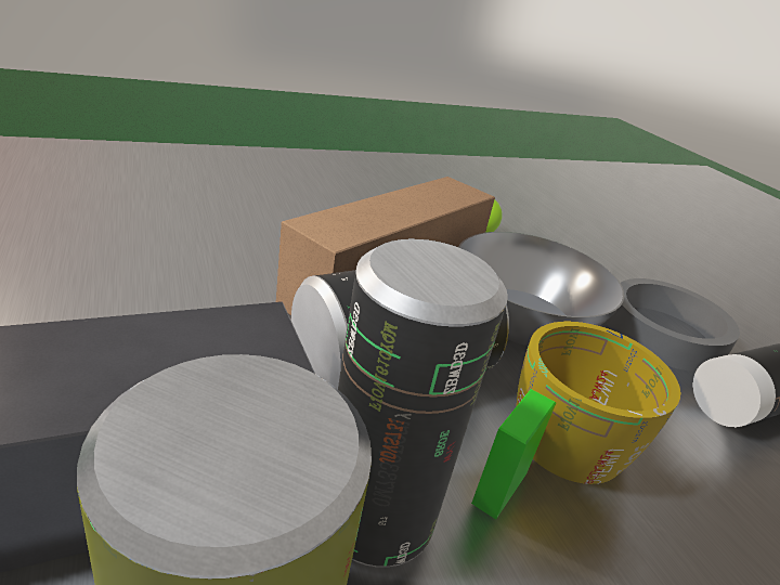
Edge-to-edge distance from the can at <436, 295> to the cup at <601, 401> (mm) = 64
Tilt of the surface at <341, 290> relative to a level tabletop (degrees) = 9
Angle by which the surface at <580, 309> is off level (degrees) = 51
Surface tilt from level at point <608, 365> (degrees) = 84
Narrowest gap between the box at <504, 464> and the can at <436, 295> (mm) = 22
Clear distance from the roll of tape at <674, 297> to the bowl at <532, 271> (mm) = 19
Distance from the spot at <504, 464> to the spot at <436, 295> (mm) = 116
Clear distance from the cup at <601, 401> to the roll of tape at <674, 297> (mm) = 92
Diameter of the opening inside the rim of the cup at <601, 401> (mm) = 70
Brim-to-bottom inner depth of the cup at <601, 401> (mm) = 53
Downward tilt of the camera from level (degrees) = 31
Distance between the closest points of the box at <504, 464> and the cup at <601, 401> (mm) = 5
